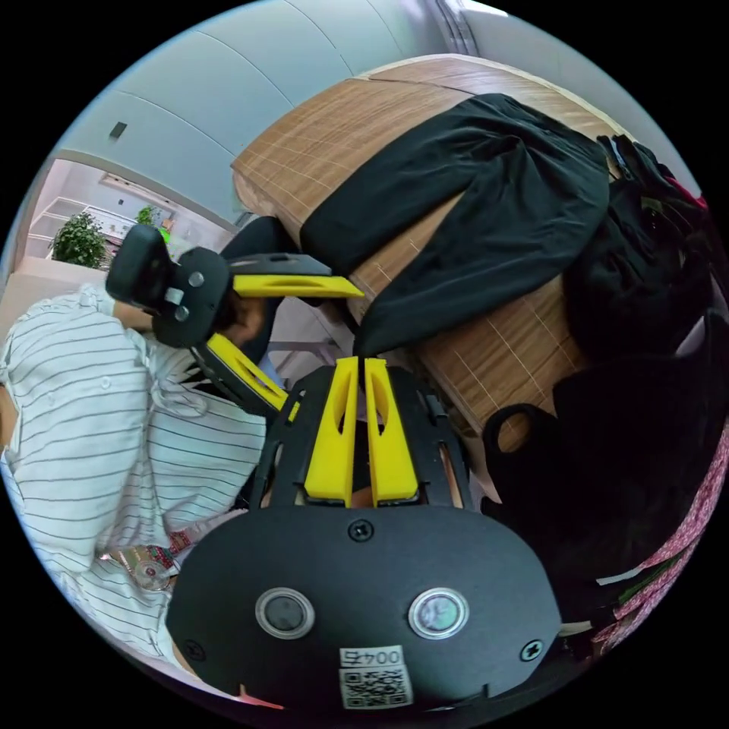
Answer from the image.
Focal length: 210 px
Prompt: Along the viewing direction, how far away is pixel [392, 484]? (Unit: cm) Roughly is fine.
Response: Roughly 6 centimetres

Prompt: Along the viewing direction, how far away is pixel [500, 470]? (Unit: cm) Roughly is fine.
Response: Roughly 23 centimetres

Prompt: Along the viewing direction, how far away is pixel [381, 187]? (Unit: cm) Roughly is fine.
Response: Roughly 30 centimetres

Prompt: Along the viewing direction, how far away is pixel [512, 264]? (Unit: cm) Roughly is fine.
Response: Roughly 23 centimetres

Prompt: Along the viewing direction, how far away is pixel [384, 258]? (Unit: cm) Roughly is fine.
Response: Roughly 31 centimetres

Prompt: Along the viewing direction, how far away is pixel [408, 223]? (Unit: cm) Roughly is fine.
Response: Roughly 29 centimetres

